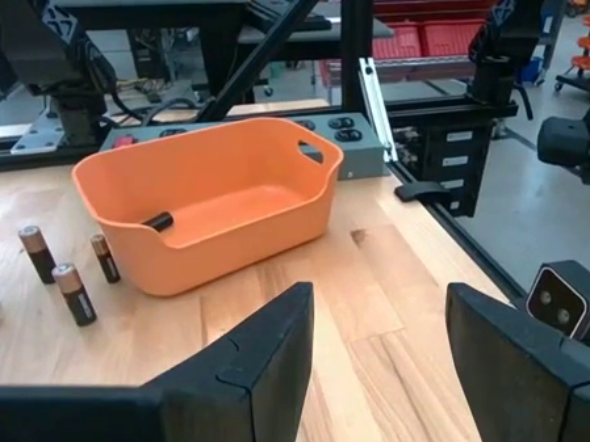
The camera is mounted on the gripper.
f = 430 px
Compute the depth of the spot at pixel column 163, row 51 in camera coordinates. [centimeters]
359.6 cm.
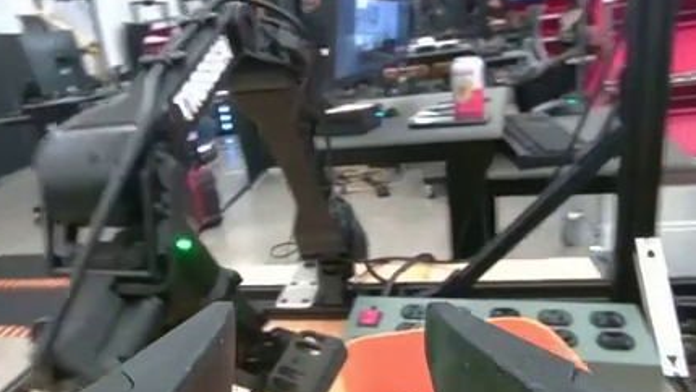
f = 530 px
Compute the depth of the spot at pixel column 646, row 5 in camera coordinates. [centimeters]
56.9 cm.
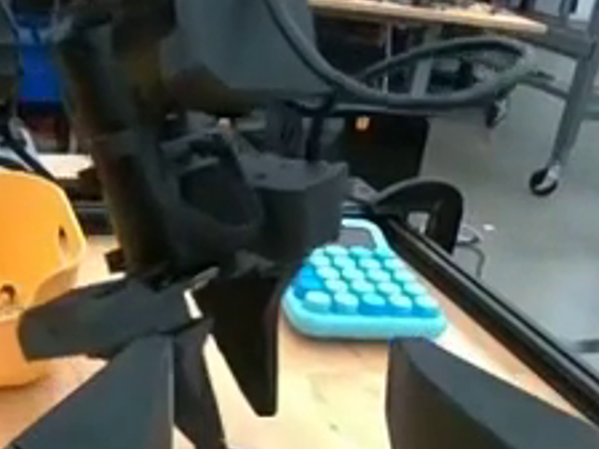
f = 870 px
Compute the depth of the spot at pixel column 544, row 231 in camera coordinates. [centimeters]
330.9 cm.
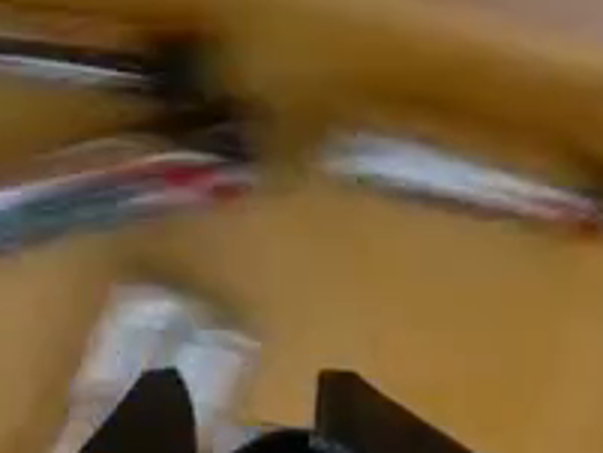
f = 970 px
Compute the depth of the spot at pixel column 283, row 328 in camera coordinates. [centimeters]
16.5 cm.
